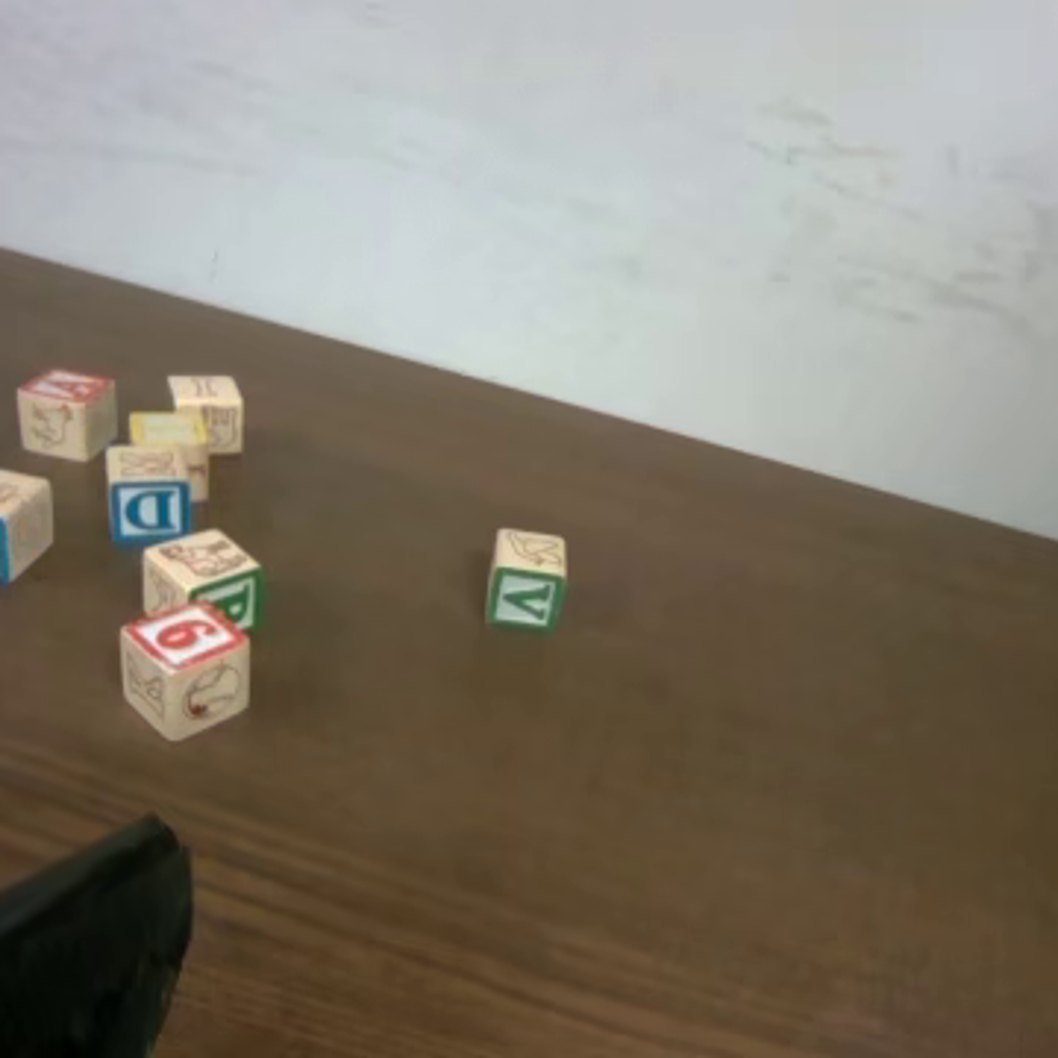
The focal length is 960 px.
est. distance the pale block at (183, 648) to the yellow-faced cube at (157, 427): 155 mm
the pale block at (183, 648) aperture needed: 43 mm
